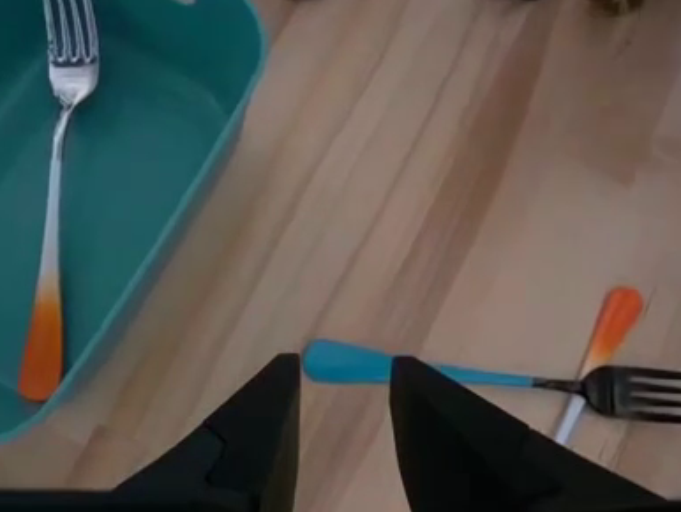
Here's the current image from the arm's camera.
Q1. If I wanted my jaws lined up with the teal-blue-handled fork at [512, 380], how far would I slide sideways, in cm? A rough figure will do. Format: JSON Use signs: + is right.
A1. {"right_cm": 9}

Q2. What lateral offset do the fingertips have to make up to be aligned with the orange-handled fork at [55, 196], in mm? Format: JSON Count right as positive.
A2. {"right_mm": -131}

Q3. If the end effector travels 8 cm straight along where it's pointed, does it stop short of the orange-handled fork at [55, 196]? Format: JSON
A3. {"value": true}

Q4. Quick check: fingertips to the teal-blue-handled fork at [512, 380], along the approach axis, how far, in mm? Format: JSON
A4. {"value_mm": 152}

